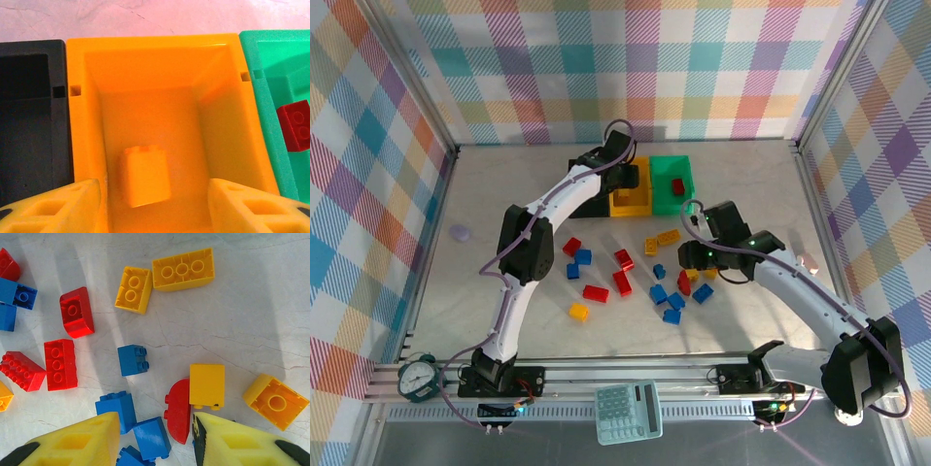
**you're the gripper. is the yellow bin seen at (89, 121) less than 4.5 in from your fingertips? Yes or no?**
Yes.

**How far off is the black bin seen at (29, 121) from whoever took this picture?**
7.0 in.

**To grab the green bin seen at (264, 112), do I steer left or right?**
Right.

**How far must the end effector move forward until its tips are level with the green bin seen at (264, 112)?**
1.9 in.

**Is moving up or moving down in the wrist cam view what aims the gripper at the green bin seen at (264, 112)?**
Up.

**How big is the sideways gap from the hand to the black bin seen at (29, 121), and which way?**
Left by 4.6 in.

